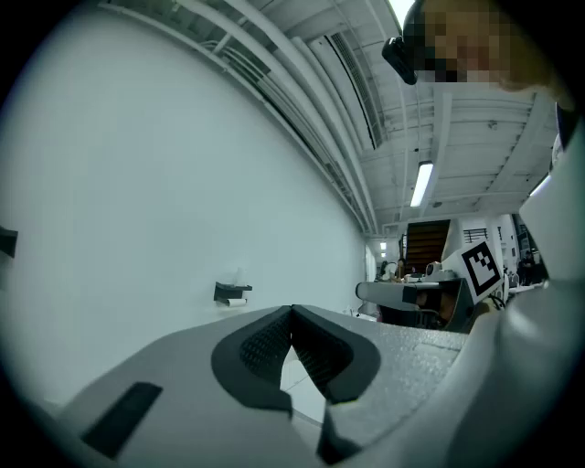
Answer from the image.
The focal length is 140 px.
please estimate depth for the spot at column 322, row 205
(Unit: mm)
1888 mm
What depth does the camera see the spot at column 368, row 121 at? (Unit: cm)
114.6 cm
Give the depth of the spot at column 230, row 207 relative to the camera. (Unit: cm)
78.3 cm
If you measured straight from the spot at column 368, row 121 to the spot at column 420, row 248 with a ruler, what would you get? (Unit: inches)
177.4 in
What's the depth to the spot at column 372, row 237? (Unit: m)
5.059 m
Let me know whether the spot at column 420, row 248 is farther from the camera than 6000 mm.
No
